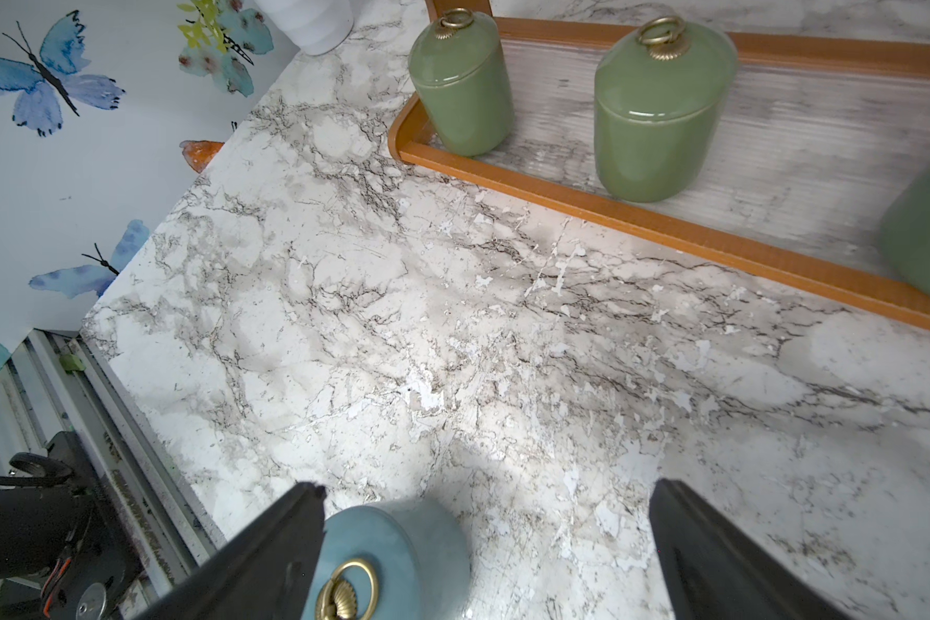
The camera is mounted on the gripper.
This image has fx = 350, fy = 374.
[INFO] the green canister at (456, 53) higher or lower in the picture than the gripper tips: higher
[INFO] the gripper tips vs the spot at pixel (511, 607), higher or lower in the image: higher
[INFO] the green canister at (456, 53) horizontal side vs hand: left
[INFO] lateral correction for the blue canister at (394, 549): left
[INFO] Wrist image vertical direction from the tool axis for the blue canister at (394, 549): down
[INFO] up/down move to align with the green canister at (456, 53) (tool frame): up: 12.6 cm
